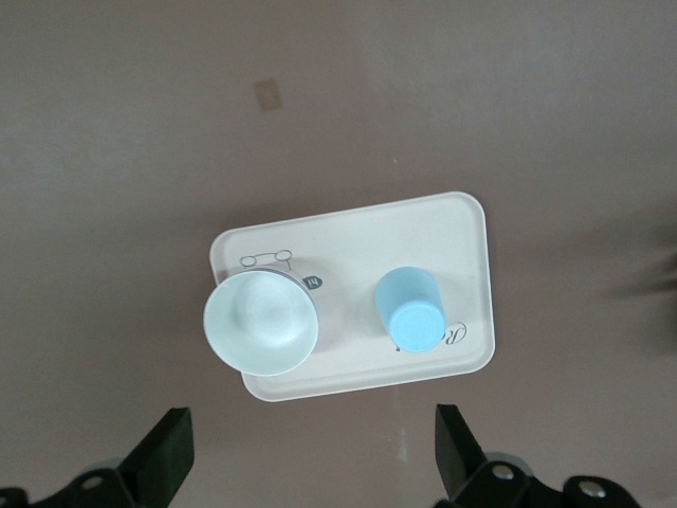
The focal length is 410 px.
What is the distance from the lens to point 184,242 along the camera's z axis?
0.461 m

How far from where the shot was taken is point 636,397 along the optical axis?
509mm

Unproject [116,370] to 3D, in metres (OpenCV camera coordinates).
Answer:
(-0.280, 0.140, 0.507)

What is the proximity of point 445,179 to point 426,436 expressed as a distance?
327 millimetres

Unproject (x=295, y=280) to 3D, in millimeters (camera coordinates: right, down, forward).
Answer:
(-47, 23, 418)

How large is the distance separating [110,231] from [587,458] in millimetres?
658

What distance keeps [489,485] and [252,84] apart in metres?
0.412

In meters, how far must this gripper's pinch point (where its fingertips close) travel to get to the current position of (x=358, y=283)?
0.310

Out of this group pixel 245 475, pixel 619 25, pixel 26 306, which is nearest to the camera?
pixel 619 25

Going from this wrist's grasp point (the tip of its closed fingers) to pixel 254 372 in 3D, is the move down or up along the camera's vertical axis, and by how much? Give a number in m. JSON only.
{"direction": "down", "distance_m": 0.060}

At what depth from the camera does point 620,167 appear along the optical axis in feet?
1.424

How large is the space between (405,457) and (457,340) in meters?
0.180

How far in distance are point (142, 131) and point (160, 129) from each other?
0.064 feet

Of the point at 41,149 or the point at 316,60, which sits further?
the point at 41,149

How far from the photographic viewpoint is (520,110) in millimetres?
419

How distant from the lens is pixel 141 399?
51.7 centimetres

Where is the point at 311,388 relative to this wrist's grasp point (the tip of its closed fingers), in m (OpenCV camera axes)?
(-0.027, 0.100, 0.345)

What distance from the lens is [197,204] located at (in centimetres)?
44.9

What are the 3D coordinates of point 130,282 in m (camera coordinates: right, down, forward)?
(-0.246, 0.027, 0.475)

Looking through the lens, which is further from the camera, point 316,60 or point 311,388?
point 311,388

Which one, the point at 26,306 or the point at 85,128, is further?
the point at 26,306

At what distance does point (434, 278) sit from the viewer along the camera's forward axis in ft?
1.539

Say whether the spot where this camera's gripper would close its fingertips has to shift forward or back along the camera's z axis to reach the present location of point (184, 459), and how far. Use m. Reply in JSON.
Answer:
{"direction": "back", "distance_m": 0.021}

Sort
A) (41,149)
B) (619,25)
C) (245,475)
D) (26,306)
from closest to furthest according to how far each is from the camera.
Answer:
1. (619,25)
2. (41,149)
3. (26,306)
4. (245,475)

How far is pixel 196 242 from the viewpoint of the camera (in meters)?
0.461

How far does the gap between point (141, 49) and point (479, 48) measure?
33.7 centimetres

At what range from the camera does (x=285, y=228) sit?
454mm
